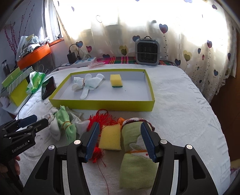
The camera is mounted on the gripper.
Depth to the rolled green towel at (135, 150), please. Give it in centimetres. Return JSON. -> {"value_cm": 10.9}
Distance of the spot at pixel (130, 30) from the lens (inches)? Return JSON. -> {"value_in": 15.8}
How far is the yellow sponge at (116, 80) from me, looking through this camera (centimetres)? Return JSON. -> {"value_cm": 24.8}
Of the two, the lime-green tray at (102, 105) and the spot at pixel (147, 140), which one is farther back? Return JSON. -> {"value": "lime-green tray at (102, 105)"}
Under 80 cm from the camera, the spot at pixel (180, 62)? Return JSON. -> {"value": true}
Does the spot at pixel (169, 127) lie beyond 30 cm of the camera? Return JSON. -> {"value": false}
